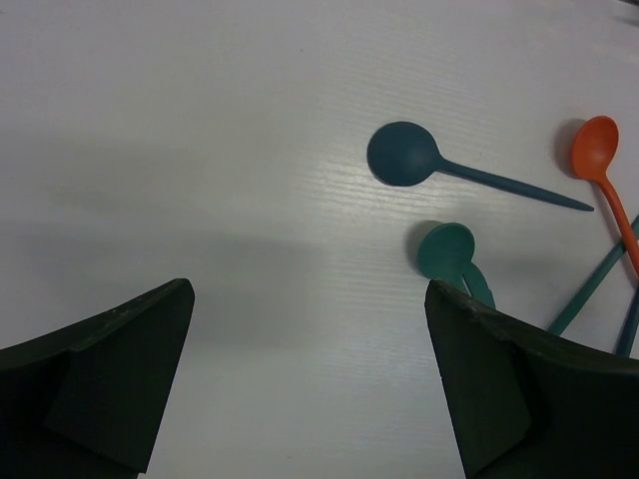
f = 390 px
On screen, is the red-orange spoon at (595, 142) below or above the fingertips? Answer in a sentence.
In the image, the red-orange spoon at (595, 142) is above the fingertips.

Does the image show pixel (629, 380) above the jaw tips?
No.

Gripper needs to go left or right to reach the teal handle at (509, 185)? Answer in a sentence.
For alignment with the teal handle at (509, 185), the direction of travel is right.

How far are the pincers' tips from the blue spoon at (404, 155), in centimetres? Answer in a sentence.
The straight-line distance between the gripper tips and the blue spoon at (404, 155) is 13 cm.

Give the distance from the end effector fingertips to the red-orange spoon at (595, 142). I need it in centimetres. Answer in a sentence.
From the end effector fingertips to the red-orange spoon at (595, 142) it is 24 cm.

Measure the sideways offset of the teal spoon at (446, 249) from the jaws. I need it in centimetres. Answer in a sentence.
The off-center distance of the teal spoon at (446, 249) from the gripper centerline is 9 cm to the right.

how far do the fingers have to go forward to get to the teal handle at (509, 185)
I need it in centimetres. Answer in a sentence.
Looking down the gripper's axis, the fingertips are behind the teal handle at (509, 185) by 12 cm.

